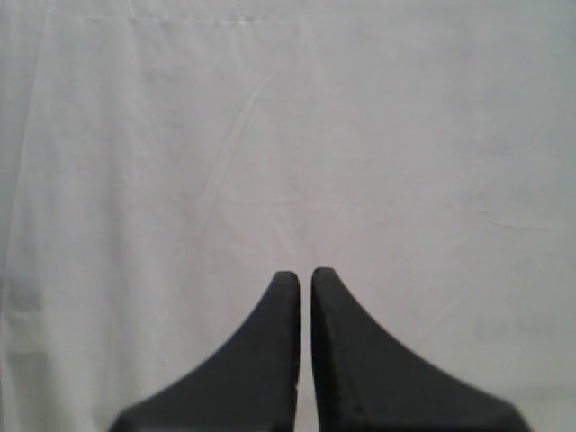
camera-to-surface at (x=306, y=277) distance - 74 centimetres
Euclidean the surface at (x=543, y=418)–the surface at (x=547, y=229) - 28 centimetres
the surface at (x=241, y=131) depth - 80 centimetres
